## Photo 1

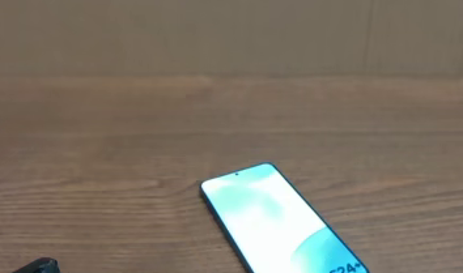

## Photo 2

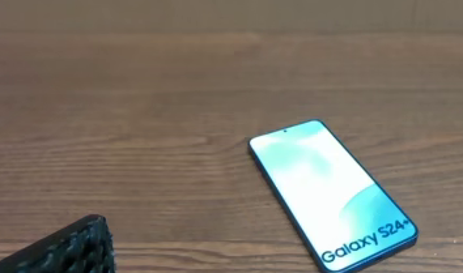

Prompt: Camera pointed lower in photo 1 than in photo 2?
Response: No.

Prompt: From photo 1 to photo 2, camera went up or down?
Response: Down.

